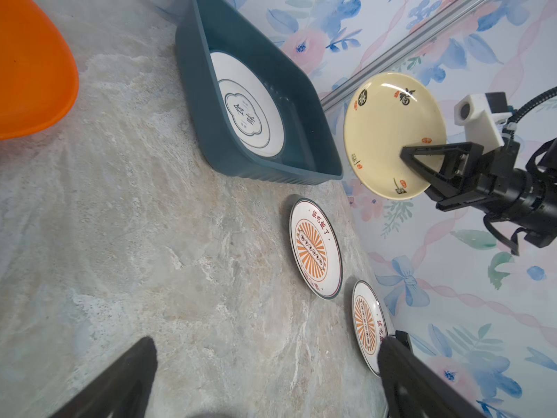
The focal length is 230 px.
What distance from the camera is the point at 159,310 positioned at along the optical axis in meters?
0.205

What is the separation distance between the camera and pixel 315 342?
1.206ft

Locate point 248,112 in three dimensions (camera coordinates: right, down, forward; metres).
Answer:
(-0.053, -0.151, 0.397)

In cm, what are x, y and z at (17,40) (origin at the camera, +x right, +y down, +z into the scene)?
(-21.2, -12.8, 18.5)

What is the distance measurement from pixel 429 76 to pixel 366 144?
0.511 meters

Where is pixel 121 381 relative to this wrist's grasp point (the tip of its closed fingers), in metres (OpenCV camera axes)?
(-0.042, -0.005, -0.026)

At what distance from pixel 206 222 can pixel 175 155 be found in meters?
0.084

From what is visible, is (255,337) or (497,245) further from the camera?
(497,245)

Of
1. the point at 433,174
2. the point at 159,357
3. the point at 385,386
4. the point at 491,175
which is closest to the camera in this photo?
the point at 385,386

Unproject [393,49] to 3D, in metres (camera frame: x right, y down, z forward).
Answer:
(0.314, -0.410, 0.667)

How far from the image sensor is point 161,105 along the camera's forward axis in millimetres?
283

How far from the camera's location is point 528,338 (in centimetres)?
56.5

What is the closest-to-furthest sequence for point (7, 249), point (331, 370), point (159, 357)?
point (7, 249) → point (159, 357) → point (331, 370)

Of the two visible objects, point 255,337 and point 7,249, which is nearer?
point 7,249

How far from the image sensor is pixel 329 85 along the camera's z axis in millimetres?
736

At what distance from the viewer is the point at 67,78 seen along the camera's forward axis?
0.195m

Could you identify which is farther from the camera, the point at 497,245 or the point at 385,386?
the point at 497,245

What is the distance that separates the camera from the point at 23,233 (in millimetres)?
153

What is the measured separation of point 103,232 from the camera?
0.191m

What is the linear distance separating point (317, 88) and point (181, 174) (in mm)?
590

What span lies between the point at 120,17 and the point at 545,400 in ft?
3.491

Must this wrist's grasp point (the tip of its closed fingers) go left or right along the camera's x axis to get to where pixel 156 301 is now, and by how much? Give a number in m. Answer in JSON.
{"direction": "left", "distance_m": 0.106}

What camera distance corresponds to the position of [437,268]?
660 millimetres

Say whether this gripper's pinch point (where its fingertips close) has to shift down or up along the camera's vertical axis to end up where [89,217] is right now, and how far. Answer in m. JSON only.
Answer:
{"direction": "up", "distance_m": 0.047}

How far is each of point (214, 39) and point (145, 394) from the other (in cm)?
42.2

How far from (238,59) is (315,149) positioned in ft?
0.808

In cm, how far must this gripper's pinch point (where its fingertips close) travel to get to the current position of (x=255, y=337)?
20.9
